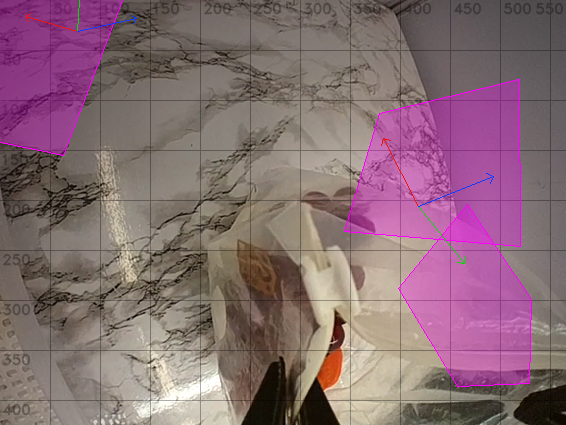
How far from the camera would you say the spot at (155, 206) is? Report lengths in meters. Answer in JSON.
{"answer_m": 0.231}
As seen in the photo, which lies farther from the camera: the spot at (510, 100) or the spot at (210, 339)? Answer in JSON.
{"answer": "spot at (510, 100)"}
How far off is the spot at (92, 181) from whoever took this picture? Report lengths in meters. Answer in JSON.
{"answer_m": 0.202}
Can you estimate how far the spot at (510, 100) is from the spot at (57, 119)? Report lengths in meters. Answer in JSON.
{"answer_m": 0.659}
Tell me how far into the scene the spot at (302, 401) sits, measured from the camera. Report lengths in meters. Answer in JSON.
{"answer_m": 0.068}
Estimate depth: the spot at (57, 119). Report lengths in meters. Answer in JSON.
{"answer_m": 0.186}
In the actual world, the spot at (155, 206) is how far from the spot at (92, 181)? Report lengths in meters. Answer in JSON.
{"answer_m": 0.058}
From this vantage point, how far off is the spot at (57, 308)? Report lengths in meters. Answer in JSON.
{"answer_m": 0.175}
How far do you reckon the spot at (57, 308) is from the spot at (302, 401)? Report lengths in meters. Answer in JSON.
{"answer_m": 0.212}
